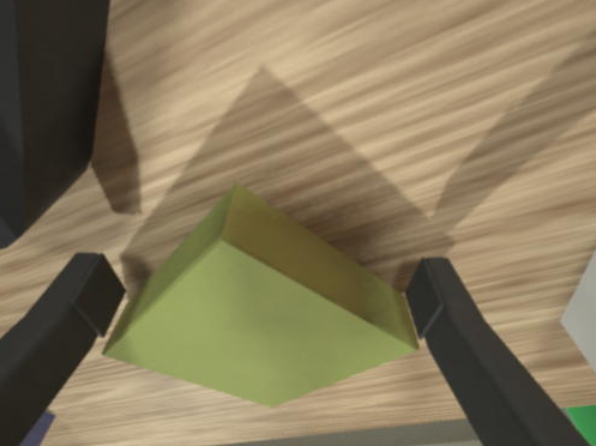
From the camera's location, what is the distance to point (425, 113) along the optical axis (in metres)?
0.073

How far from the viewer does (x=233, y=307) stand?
8.8cm

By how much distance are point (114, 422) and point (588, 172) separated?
1.049ft

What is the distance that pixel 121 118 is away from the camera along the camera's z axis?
7.5 centimetres

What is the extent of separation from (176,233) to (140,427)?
23.3 cm

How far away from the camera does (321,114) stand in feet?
0.241

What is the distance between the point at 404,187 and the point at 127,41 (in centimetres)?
7.5

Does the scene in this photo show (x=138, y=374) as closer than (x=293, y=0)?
No

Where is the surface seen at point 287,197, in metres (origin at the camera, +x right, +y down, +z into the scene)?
(-0.003, -0.008, 0.090)

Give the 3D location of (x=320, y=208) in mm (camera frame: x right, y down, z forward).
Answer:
(7, -5, 93)

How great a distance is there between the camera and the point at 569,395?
0.188 metres

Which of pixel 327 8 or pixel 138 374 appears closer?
pixel 327 8

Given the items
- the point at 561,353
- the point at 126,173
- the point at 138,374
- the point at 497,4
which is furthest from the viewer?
the point at 138,374

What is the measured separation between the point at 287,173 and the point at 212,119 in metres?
0.023

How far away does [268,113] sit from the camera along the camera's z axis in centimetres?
7.3

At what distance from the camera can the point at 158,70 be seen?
0.221 feet

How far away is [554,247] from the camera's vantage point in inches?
4.03
